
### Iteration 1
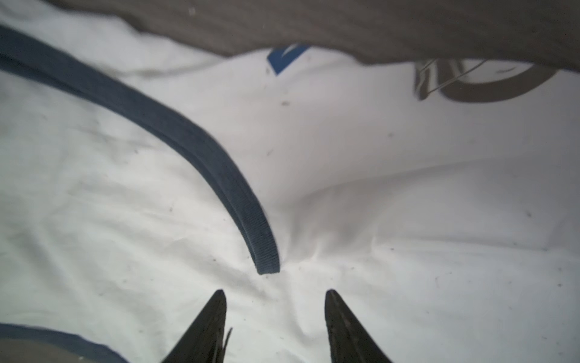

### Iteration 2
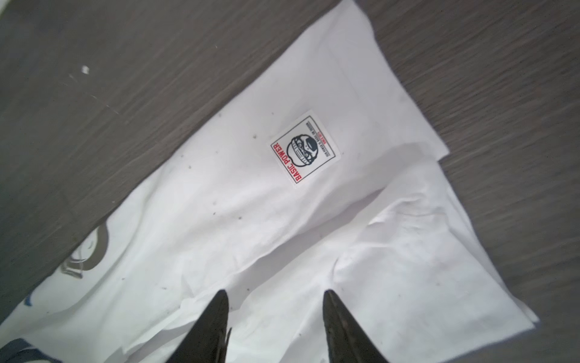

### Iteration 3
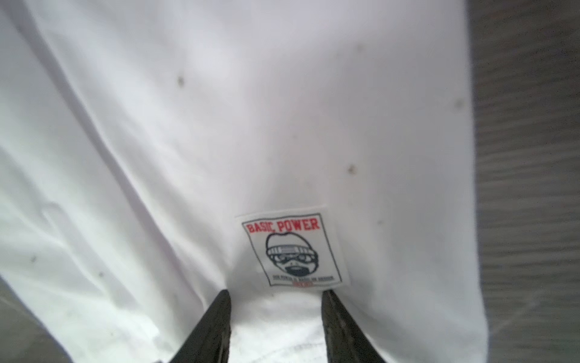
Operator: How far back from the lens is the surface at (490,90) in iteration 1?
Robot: 5.2 in.
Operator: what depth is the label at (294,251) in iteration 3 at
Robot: 3.4 in.
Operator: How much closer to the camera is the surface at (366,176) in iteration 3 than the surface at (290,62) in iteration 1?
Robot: 2.4 in.
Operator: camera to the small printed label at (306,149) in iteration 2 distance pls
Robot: 6.1 in.
